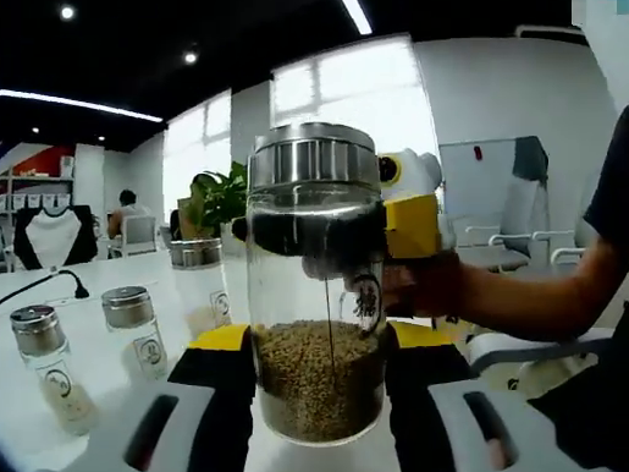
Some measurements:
What's the camera depth reading for the seasoning bottle located at (314, 286)?
Answer:
0.08 metres
What's the range from the camera to the surface at (288, 75)?
Answer:
2.59 metres
Compute the depth of the surface at (170, 318) in camera coordinates.
Answer:
0.32 metres
